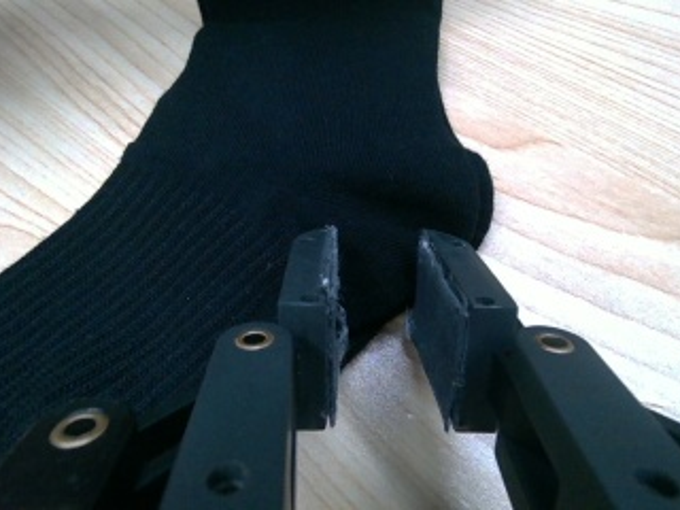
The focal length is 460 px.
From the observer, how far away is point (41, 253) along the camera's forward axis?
0.347 feet

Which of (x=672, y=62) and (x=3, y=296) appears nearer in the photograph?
(x=3, y=296)

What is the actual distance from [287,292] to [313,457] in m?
0.042

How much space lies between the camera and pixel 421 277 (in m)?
0.092

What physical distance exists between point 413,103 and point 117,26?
0.126 metres

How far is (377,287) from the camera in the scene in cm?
9.7

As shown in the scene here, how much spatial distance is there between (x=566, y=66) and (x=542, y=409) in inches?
5.30

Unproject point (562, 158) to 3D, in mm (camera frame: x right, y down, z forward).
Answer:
(64, -28, 133)

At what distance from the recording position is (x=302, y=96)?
138mm

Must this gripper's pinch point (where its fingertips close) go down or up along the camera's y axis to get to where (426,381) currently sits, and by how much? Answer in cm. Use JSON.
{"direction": "down", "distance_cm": 2.2}

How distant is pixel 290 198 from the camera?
111 mm

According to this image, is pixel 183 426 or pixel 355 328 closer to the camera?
pixel 183 426

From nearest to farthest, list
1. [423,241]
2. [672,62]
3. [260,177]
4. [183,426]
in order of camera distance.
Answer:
[183,426] < [423,241] < [260,177] < [672,62]

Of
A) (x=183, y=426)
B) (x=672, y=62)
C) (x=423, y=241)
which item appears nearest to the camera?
(x=183, y=426)

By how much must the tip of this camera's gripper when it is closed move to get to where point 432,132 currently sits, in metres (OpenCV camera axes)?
(0.016, -0.039, 0.011)

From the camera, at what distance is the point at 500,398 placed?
0.071 m

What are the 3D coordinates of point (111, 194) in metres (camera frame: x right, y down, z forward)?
(-0.058, -0.015, 0.117)

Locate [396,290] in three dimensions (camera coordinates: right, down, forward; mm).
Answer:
(12, 7, 97)

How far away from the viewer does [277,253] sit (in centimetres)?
10.2

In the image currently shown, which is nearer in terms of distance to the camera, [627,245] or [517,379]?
[517,379]

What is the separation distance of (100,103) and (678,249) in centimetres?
17.9

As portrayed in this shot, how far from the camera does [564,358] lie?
66mm

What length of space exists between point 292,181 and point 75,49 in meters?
0.121

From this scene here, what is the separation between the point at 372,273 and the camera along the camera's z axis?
0.099 meters

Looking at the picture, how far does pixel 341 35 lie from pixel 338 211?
0.082 meters

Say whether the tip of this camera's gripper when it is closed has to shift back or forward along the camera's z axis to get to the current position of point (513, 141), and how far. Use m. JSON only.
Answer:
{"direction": "forward", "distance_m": 0.025}

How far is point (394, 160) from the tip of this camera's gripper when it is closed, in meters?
0.030
